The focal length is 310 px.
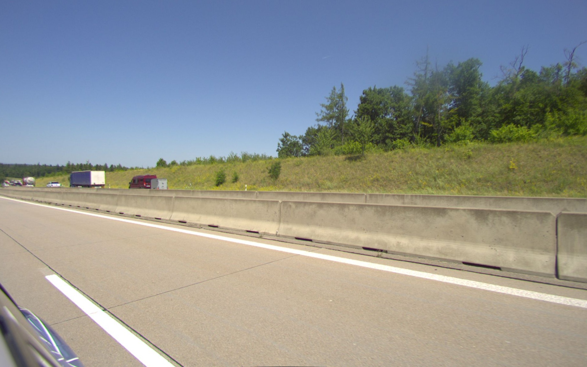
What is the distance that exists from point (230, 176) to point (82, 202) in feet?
110

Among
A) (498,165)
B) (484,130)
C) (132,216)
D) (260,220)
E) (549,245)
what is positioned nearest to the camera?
(549,245)

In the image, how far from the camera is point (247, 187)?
4691cm

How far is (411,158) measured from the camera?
116ft

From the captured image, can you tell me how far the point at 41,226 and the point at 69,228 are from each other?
148cm

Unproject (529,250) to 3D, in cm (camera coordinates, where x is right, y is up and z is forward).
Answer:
(394, -108, 498)

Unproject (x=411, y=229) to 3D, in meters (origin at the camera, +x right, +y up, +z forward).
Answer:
(2.50, -0.94, 6.23)

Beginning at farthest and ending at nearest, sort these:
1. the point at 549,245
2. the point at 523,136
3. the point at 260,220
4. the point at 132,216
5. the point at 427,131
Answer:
the point at 427,131
the point at 523,136
the point at 132,216
the point at 260,220
the point at 549,245

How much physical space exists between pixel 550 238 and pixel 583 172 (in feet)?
87.6

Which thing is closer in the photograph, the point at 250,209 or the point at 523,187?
the point at 250,209

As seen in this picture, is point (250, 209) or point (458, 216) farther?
point (250, 209)

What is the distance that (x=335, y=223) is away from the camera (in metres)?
7.48

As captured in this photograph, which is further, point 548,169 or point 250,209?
point 548,169

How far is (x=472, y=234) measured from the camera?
5539mm

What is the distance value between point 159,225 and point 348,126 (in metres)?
69.2

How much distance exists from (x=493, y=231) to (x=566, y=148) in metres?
30.2

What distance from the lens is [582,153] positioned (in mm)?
25509

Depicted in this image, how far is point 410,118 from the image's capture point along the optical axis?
67704mm

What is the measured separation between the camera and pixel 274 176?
148ft

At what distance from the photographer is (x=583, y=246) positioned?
4.59 m

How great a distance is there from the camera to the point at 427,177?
102ft

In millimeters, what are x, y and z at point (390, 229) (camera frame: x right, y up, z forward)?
(2170, -970, 6529)

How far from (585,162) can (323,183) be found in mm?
23934
